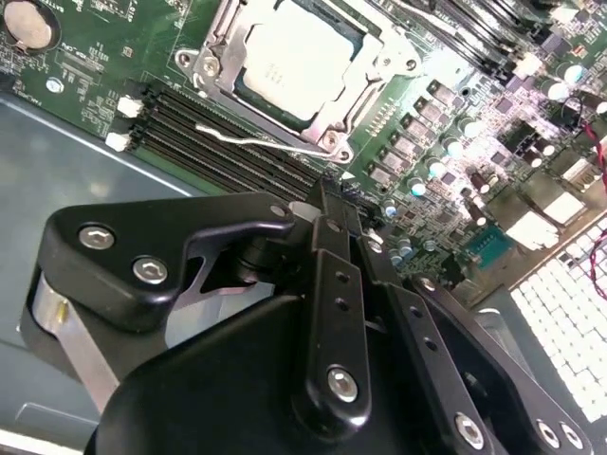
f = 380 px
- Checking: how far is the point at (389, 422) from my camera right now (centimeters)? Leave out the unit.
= 6.8
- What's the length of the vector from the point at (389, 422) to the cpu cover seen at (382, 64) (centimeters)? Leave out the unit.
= 15.7
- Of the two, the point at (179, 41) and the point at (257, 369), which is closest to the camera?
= point at (257, 369)
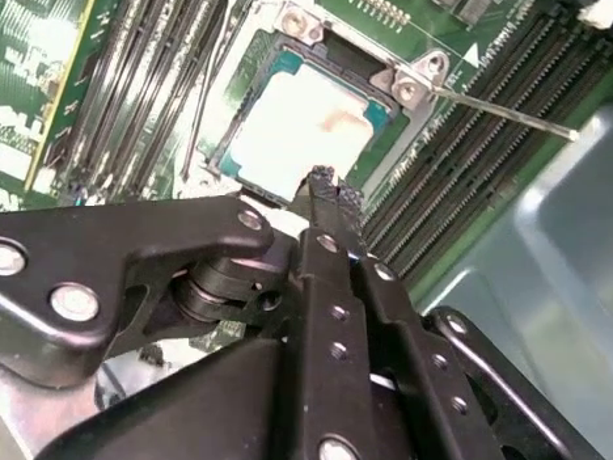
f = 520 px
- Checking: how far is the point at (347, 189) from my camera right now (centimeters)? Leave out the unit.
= 16.1
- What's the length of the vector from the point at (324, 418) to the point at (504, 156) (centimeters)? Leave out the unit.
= 16.9
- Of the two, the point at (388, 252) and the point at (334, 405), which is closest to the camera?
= point at (334, 405)
